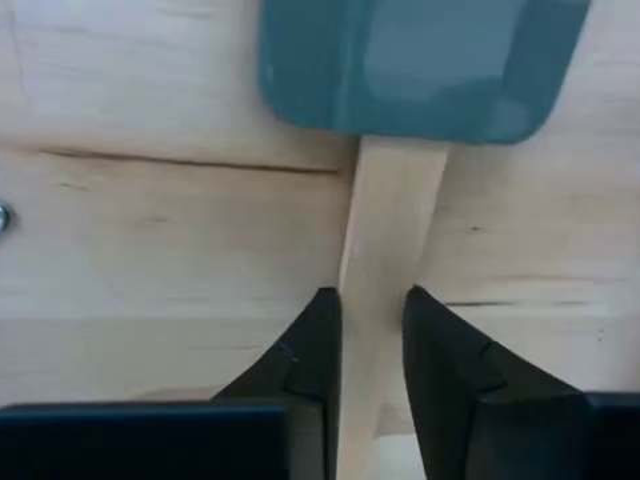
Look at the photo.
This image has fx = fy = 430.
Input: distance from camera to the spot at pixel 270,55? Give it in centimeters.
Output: 7.6 centimeters
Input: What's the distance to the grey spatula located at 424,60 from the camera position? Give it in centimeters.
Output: 7.5 centimeters
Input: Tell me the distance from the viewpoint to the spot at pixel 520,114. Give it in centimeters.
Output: 8.2 centimeters
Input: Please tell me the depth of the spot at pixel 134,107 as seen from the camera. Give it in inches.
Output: 3.3 inches
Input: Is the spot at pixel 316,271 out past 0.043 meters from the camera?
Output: Yes
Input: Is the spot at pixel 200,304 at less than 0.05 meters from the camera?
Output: No
